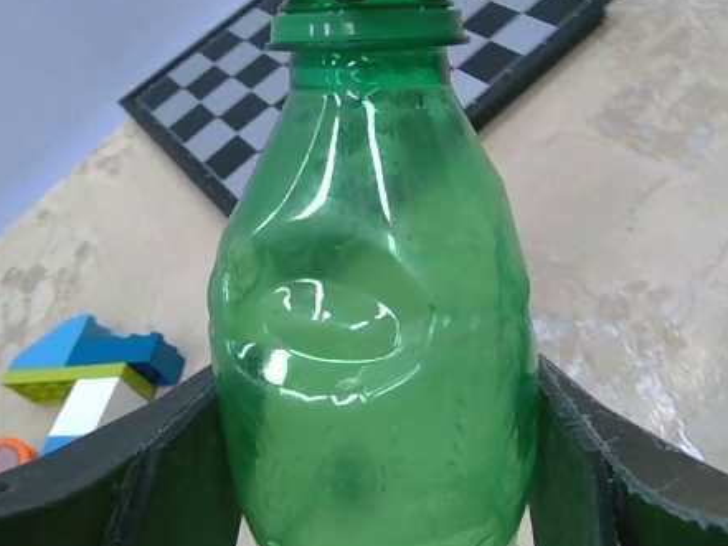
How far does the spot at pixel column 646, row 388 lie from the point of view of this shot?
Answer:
31.0 cm
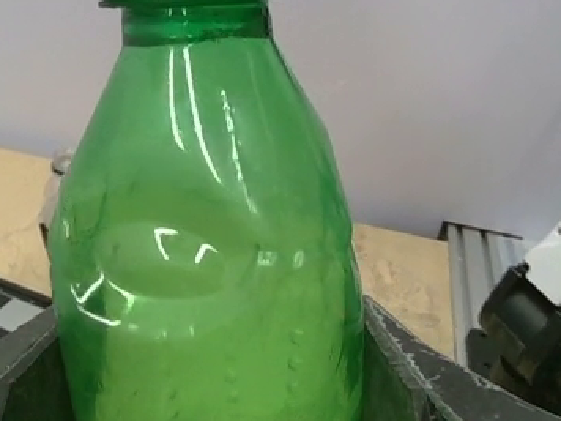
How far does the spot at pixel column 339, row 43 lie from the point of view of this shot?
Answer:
68.9 cm
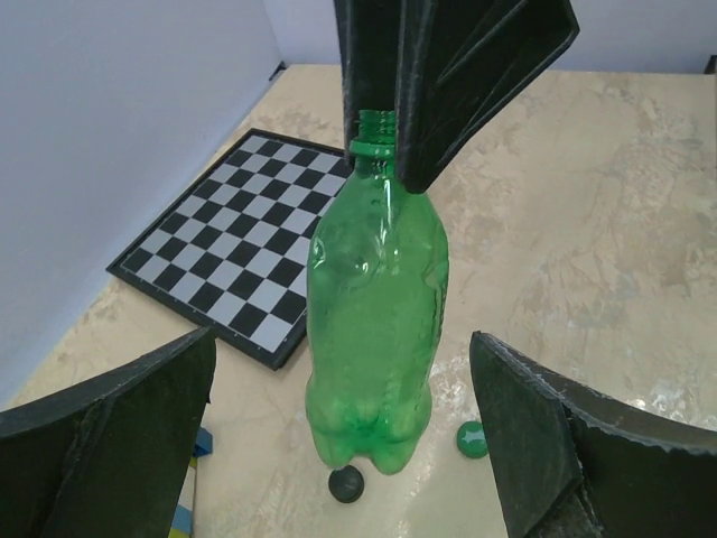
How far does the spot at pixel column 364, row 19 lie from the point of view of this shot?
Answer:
16.5 cm
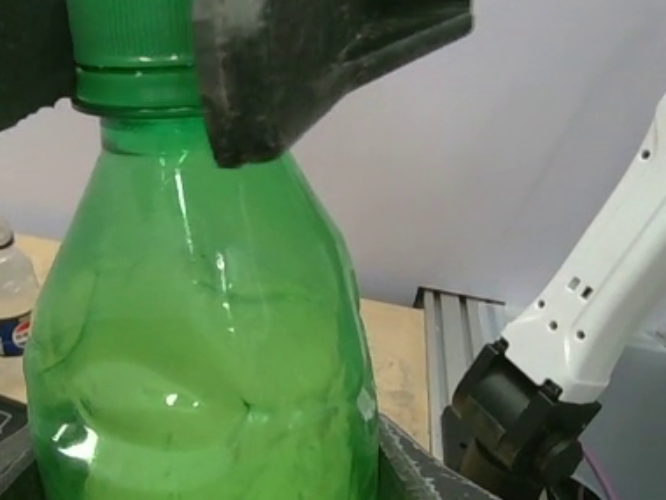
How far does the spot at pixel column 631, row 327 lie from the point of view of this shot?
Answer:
44.7 cm
